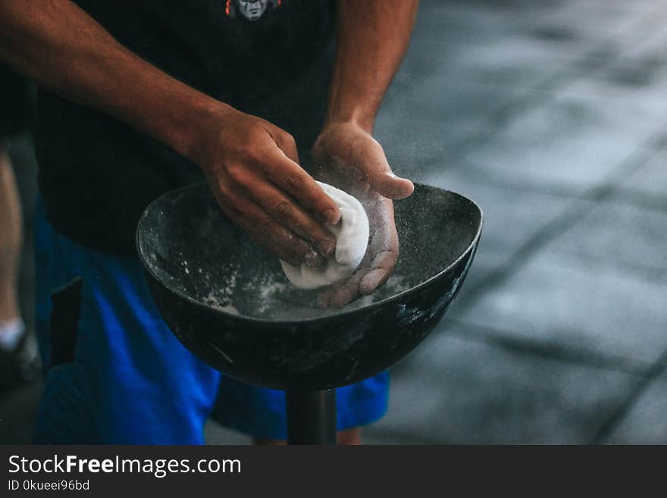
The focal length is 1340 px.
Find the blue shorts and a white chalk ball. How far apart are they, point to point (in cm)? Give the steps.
Blue shorts: at (141, 363), depth: about 158.0 cm
White chalk ball: at (344, 245), depth: about 133.4 cm
Difference in the image plane: about 27.5 cm
Depth difference = 158.0 - 133.4 = 24.6 cm
Distance = sqrt(difference in the image plane^2 + depth difference^2) = sqrt(27.5^2 + 24.6^2) = 36.9 cm
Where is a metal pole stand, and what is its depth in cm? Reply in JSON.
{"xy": [311, 417], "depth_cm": 141.5}
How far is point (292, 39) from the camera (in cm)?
154.1
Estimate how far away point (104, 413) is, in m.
1.565
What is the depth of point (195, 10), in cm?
145.8
